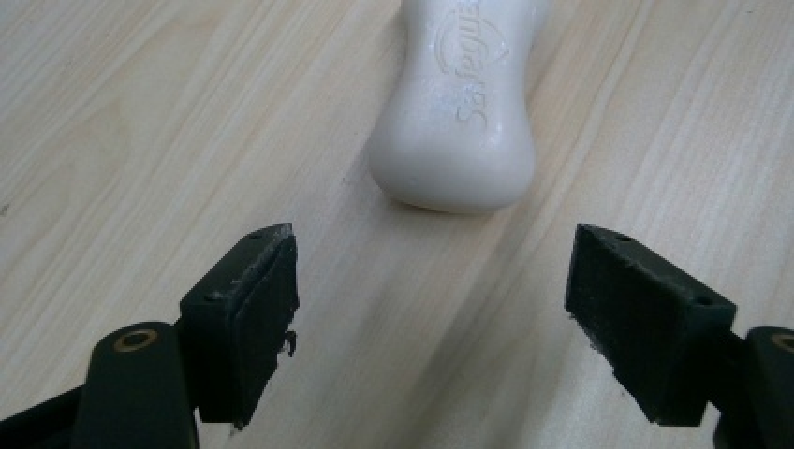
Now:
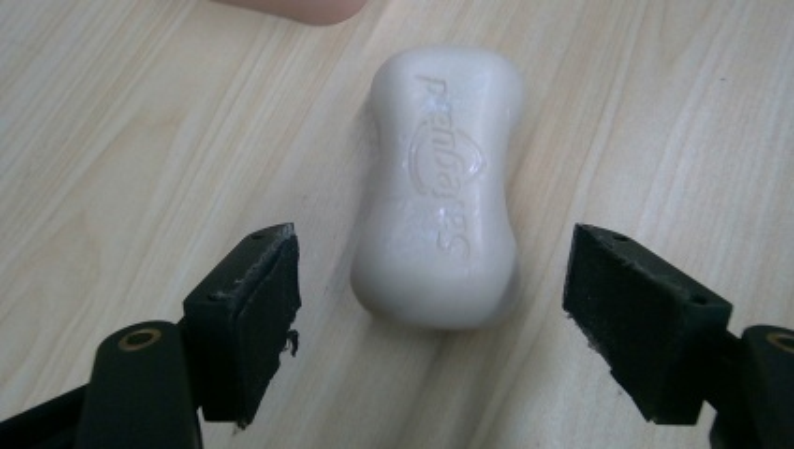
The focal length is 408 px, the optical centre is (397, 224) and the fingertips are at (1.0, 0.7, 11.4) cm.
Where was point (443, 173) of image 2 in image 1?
[467, 56]
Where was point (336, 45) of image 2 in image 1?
out of view
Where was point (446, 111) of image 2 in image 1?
[474, 3]
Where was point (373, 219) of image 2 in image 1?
[397, 97]
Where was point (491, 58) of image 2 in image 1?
out of view
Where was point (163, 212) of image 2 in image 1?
[194, 103]
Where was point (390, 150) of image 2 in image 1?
[417, 37]
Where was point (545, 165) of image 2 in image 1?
[565, 81]
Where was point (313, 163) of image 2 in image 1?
[340, 67]
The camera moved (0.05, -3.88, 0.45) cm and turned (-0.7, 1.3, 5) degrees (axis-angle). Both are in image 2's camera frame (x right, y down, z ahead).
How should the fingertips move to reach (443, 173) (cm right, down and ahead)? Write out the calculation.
In image 1: (467, 56)
Lens distortion: small
Without the rotation = (467, 56) rotated by (0.7, -1.3, -5) degrees = (443, 46)
Shift in y = 46 - 173 = -127 px
Pixels from centre = 46 - 224 = -178 px
Depth = (focal length * move down - pixels from centre * move ahead) / shift = (408 * (-3.88) - (-178) * 0.45) / (-127) = (-1583.04 - (-80.1)) / (-127) = -1502.94 / (-127) = 11.8 cm
Right of the camera = (x - centre x) * depth / focal length = (443 - 397) * 11.8 / 408 = 1.3 cm
Down from the camera = (y - centre y) * depth / focal length = (173 - 224) * 11.8 / 408 = -1.5 cm
From the fingertips = (right, down, depth) - fingertips = (1.3, -1.5, 11.8) - (1.0, 0.7, 11.4) = (0.3, -2.2, 0.4) cm
If I closed now, would that point be between the fingertips? no
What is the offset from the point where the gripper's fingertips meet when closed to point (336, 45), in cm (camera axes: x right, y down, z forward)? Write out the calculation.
In image 1: out of view, so can't triangulate
Depth ≈ 16.8 cm
Right of the camera = (x - centre x) * depth / focal length = (336 - 397) * 16.8 / 408 = -2.5 cm
Down from the camera = (y - centre y) * depth / focal length = (45 - 224) * 16.8 / 408 = -7.4 cm
From the fingertips = (right, down, depth) - fingertips = (-2.5, -7.4, 16.8) - (1.0, 0.7, 11.4) = (-3.5, -8.1, 5.4) cm
If I closed now, would that point be between the fingertips? no
